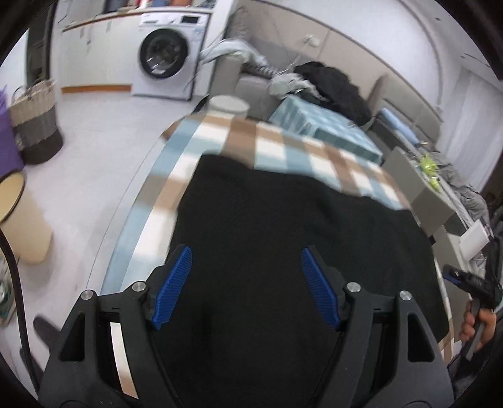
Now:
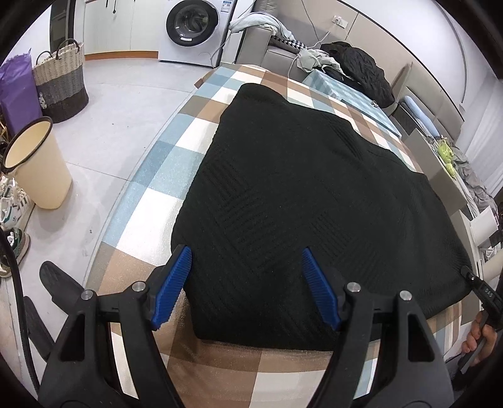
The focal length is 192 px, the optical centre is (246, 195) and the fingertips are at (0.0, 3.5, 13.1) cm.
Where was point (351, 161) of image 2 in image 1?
[325, 234]
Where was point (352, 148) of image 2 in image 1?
[328, 214]
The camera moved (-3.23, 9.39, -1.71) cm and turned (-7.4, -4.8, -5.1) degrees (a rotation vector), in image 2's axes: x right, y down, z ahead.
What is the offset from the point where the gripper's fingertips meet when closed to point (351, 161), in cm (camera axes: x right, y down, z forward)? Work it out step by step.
Match in image 1: (325, 234)
Lens distortion: too large to triangulate
Estimated depth ≈ 25.6 cm
Right of the camera ≈ 15.8 cm
Down from the camera ≈ -5.1 cm
From the fingertips = (right, down, depth) - fingertips = (15.8, -5.1, 25.6) - (0.0, 3.5, 13.1) = (15.8, -8.6, 12.5) cm
Is that point where the fingertips would close? no
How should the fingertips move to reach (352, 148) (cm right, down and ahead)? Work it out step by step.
Match in image 1: (328, 214)
Lens distortion: too large to triangulate
Estimated depth ≈ 27.9 cm
Right of the camera ≈ 17.8 cm
Down from the camera ≈ -7.8 cm
From the fingertips = (right, down, depth) - fingertips = (17.8, -7.8, 27.9) - (0.0, 3.5, 13.1) = (17.8, -11.3, 14.8) cm
Is that point where the fingertips would close? no
